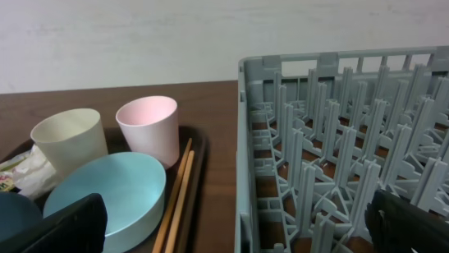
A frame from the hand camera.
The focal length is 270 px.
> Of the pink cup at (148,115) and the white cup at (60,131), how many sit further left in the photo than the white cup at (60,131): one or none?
none
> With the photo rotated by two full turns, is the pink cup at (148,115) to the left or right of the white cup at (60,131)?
right
